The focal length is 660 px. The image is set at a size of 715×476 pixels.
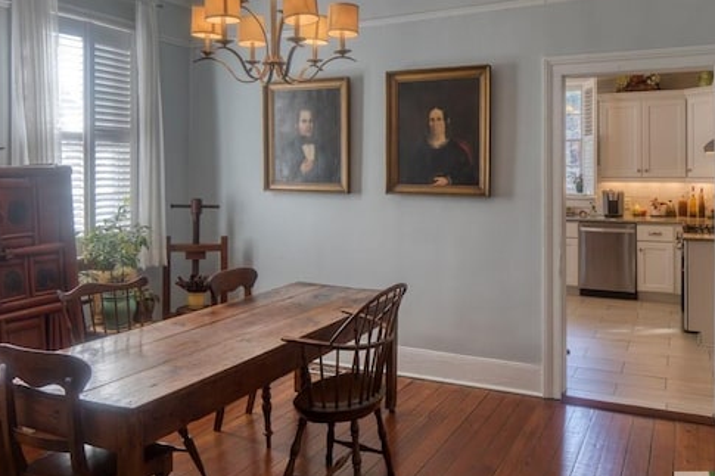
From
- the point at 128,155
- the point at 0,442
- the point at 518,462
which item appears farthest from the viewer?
the point at 128,155

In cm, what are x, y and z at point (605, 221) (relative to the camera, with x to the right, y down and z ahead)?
(283, -19, 755)

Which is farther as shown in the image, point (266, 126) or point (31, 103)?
point (266, 126)

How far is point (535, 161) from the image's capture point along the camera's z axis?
13.8 ft

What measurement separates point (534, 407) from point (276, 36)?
2.69m

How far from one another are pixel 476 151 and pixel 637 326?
3.07 meters

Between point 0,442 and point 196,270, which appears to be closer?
point 0,442

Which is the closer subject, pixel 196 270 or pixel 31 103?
pixel 31 103

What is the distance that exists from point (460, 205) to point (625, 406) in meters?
1.61

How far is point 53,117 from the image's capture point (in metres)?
4.13

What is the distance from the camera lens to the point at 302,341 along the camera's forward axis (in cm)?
270

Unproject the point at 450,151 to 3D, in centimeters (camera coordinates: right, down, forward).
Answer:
(62, -59, 442)

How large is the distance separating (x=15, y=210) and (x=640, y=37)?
3670mm

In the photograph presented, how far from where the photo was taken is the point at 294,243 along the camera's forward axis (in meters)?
5.09

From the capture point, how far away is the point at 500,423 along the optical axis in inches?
151

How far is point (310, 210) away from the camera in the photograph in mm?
4994

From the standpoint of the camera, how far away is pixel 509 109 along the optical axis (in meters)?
4.27

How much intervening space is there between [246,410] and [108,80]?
99.6 inches

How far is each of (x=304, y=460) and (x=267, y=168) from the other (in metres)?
2.45

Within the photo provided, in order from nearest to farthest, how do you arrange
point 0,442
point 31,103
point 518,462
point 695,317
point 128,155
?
point 0,442, point 518,462, point 31,103, point 128,155, point 695,317

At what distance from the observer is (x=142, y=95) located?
190 inches

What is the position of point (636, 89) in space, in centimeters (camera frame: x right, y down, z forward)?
(328, -176, 774)

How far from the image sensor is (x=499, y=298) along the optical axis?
438cm
